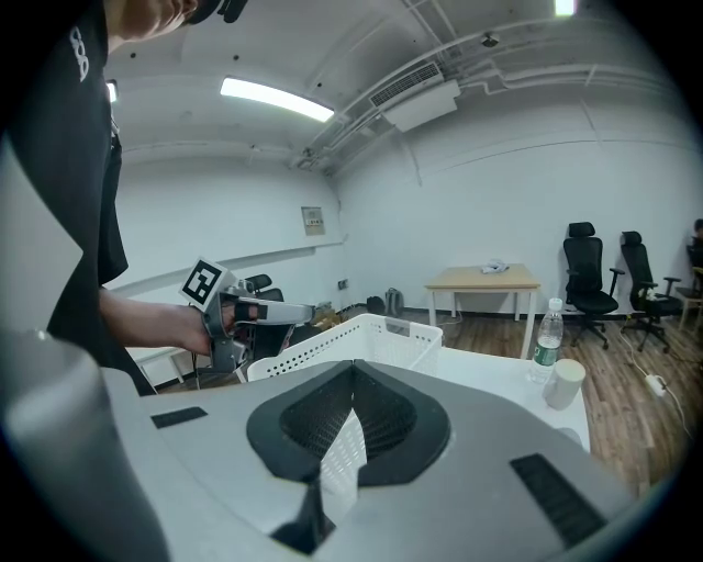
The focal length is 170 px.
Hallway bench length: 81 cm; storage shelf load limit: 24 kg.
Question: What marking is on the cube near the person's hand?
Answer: It has a black-and-white square marker pattern, like a fiducial tag.

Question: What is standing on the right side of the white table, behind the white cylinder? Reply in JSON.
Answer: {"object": "plastic bottle"}

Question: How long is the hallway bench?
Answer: The hallway bench is 81 cm long.

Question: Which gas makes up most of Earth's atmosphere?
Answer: Nitrogen makes up most of Earth's atmosphere.

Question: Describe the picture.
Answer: A fisheye view over a gripper shows a person in dark clothes holding a similar device beside a white table, in a white-walled room with desk chairs and a wooden table.

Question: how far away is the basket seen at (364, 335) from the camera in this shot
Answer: 0.50 m

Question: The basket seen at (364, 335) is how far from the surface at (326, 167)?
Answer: 3.61 m

